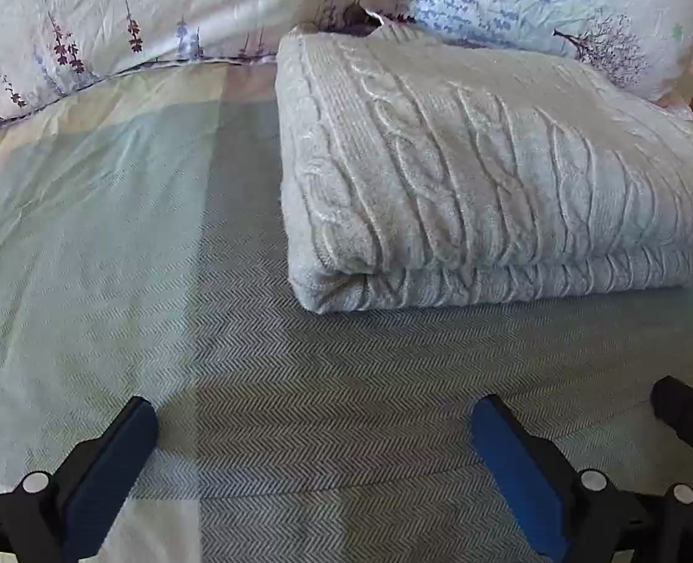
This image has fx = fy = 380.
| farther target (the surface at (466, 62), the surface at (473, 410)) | surface at (466, 62) |
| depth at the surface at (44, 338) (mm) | 109 |
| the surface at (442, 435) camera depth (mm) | 103 |
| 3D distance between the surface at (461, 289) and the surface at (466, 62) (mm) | 98 |
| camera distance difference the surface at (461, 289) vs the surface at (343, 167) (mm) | 24 |
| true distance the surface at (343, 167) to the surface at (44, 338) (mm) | 123 |
